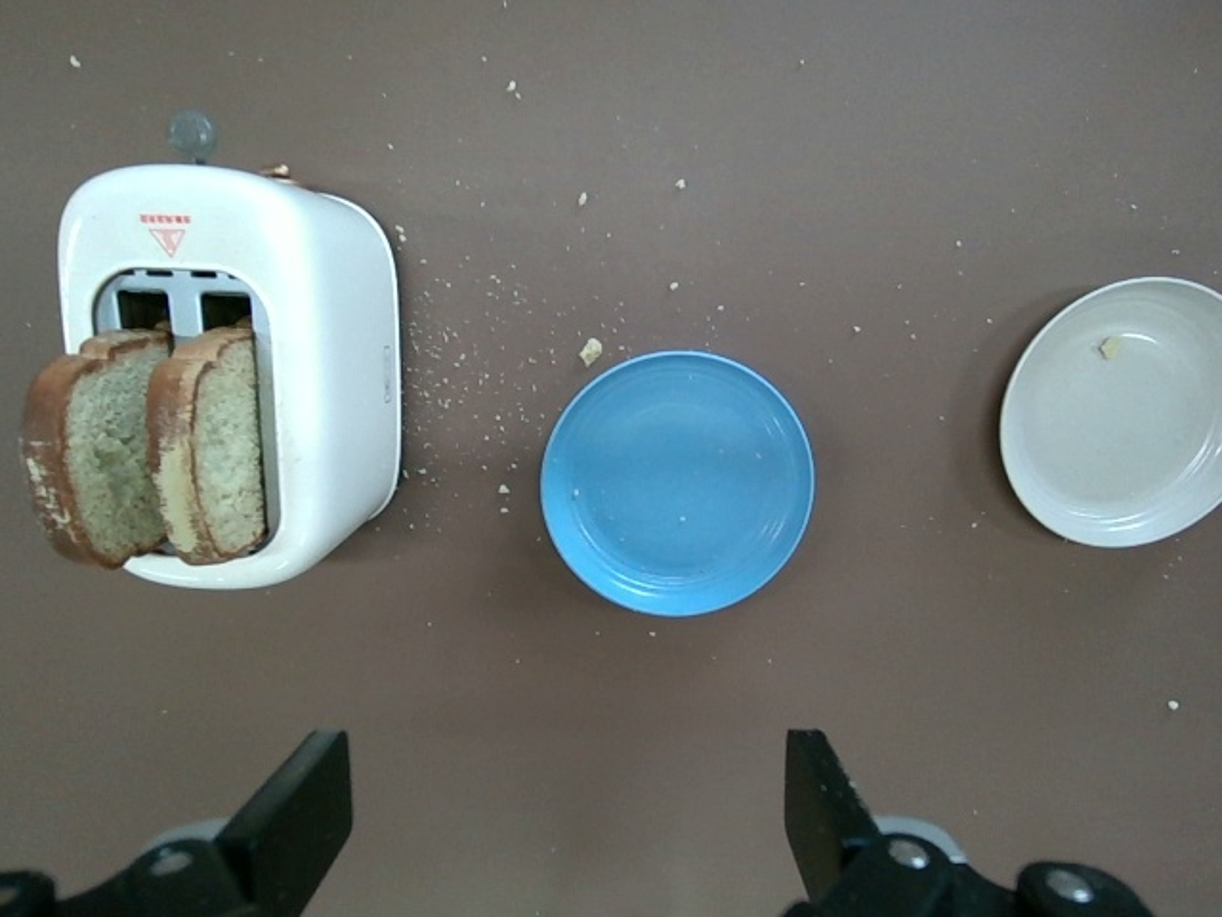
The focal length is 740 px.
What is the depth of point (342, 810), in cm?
14.6
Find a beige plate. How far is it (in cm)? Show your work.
Location: (1117, 411)
Edge pixels: (1110, 285), (1110, 547)
Size in the image = 547 - 285 = 262 px
Real size ≈ 19.5 cm
Depth = focal length · real size / size in the image = 740 · 19.5 / 262 = 55.1 cm
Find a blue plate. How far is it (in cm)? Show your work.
Location: (678, 482)
Edge pixels: (541, 484), (814, 484)
Size in the image = 814 - 541 = 273 px
Real size ≈ 19.9 cm
Depth = focal length · real size / size in the image = 740 · 19.9 / 273 = 53.9 cm
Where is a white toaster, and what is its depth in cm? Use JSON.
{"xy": [316, 365], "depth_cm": 38.4}
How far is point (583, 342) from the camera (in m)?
0.54
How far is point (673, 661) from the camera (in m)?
0.59
